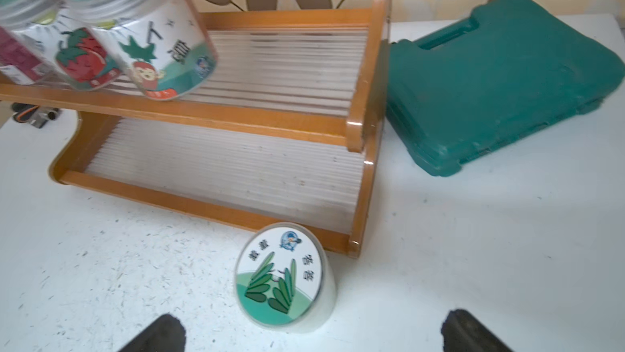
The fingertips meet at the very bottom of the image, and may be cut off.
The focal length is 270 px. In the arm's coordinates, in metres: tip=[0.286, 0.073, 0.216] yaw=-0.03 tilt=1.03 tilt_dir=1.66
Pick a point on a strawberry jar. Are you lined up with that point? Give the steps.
Strawberry jar: pixel (25, 5)
Spot straight below the gripper: (347, 348)
Error right in the image ≈ -0.238 m
Error up in the image ≈ 0.221 m
Image right, in the arm's axes = (cos(yaw), sin(yaw)) = (cos(-0.03), sin(-0.03)) = (1.000, -0.030)
Image up, in the arm's axes = (-sin(yaw), cos(yaw)) = (0.030, 1.000)
Move = error right × image right + error up × image up = -0.238 × (1.000, -0.030) + 0.221 × (0.030, 1.000) = (-0.231, 0.228) m
New position = tip + move = (0.286, 0.073) + (-0.231, 0.228) = (0.055, 0.301) m
Length of the move = √((-0.231)² + 0.228²) = 0.325 m
Lined up (within 0.02 m)? 0.325 ≥ 0.02, so no
